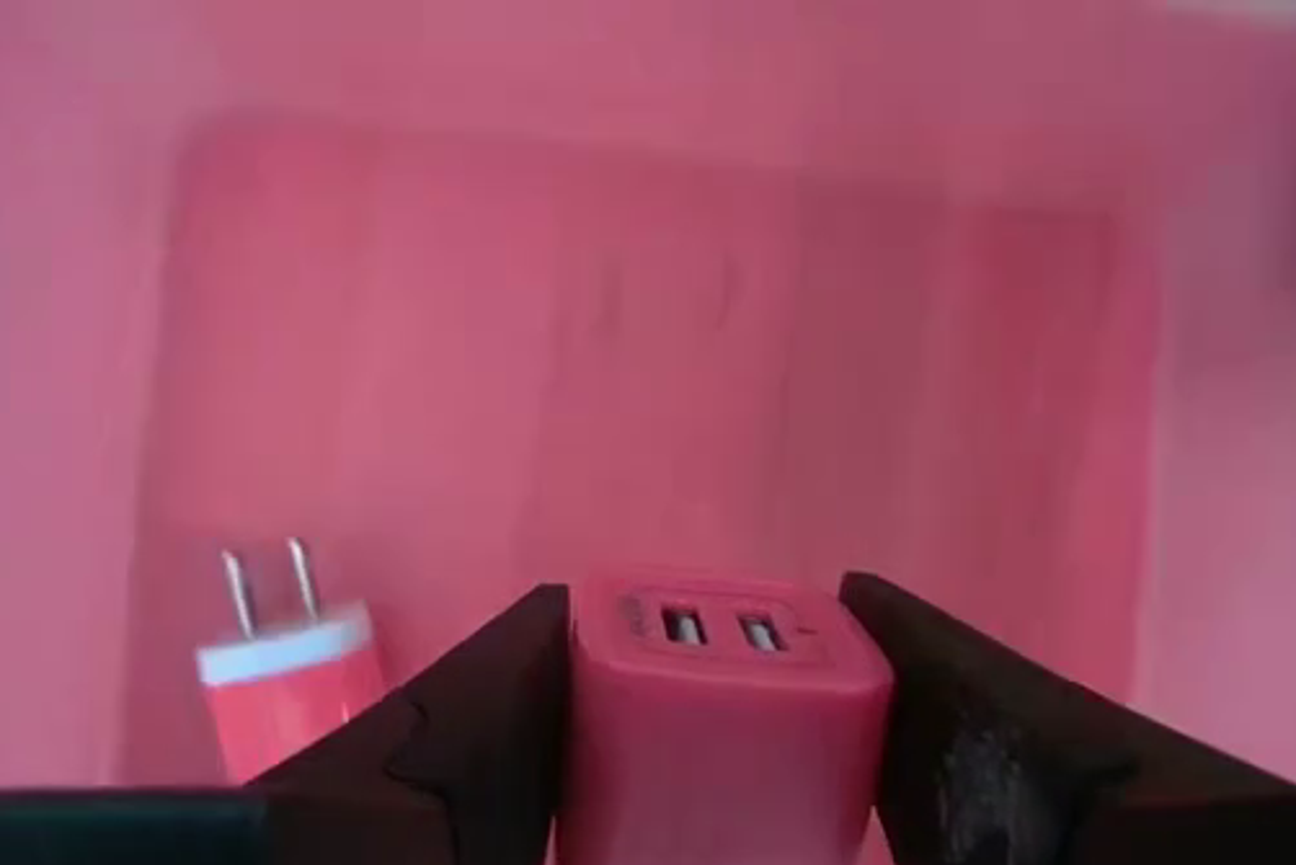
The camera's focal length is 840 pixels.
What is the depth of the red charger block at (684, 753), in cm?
8.3
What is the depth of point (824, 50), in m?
0.188
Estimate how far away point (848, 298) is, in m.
0.190
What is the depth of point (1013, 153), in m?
0.195
